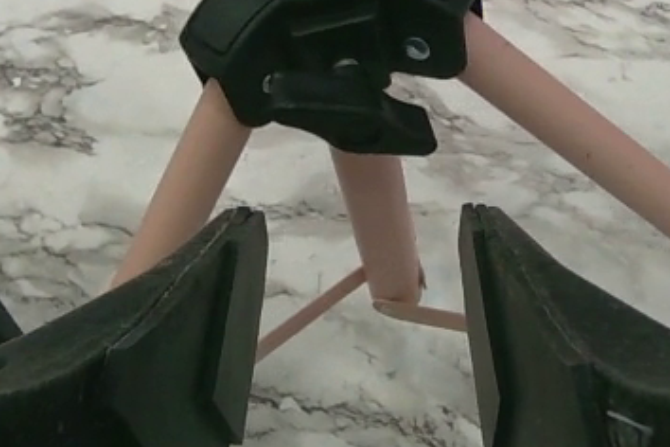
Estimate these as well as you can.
For someone standing behind the camera and facing the same way, is the pink tripod leg located at (500, 74) to their left or right of the black plastic hub located at (301, 42)?
=> right
Suppose the pink tripod leg located at (500, 74) leans over sideways onto the black plastic hub located at (301, 42). Which side of the pink tripod leg located at (500, 74) should be propped, left or right, camera's view?
=> left
